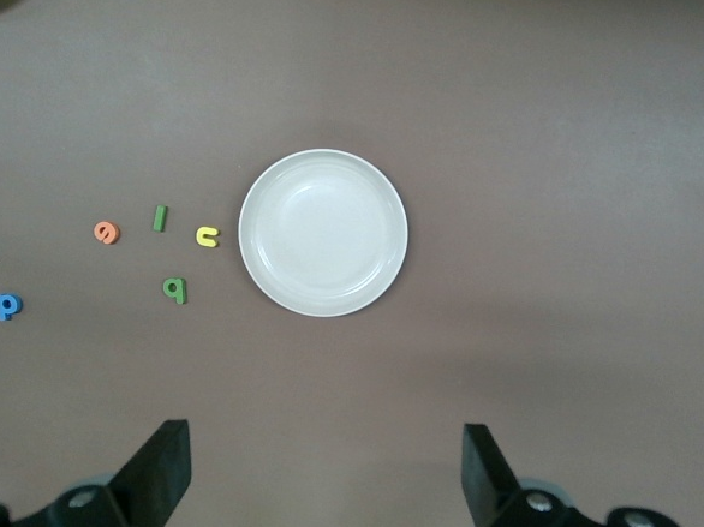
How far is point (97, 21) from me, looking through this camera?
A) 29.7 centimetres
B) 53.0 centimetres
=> B)
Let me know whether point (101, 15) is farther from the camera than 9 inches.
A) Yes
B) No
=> A)
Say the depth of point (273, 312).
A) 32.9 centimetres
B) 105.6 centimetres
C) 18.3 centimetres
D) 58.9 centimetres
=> D)
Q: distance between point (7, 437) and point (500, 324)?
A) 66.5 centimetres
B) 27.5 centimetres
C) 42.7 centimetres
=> A)
